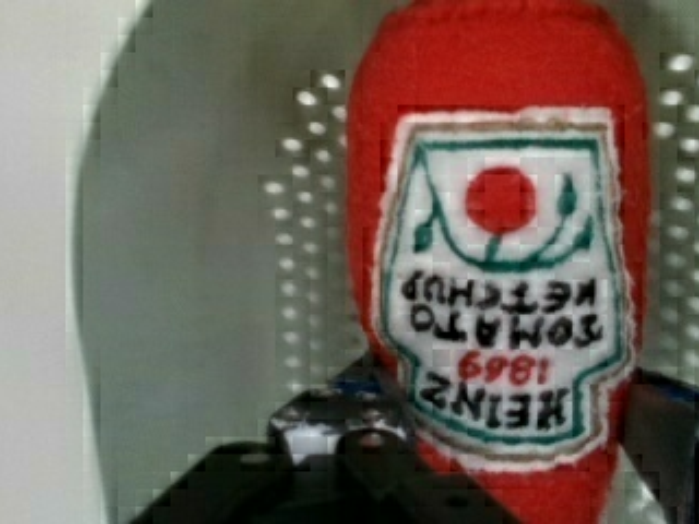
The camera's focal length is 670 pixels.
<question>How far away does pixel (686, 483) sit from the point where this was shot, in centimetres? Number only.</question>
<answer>12.3</answer>
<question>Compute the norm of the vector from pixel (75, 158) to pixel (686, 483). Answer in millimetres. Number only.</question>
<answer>156</answer>
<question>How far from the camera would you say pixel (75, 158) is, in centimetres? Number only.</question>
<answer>17.3</answer>
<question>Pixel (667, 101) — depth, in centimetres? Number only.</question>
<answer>16.5</answer>
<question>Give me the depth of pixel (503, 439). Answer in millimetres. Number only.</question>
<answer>135</answer>
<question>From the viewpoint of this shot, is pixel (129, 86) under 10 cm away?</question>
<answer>no</answer>
